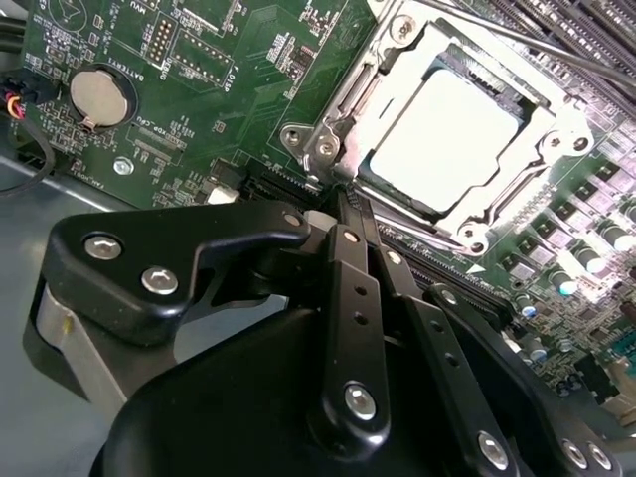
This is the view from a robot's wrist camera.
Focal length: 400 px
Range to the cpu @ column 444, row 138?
About 142 mm.
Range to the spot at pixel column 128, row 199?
About 168 mm.
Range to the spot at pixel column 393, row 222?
About 167 mm.
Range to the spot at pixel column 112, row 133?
About 153 mm.
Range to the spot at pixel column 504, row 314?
About 186 mm.
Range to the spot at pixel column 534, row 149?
About 148 mm.
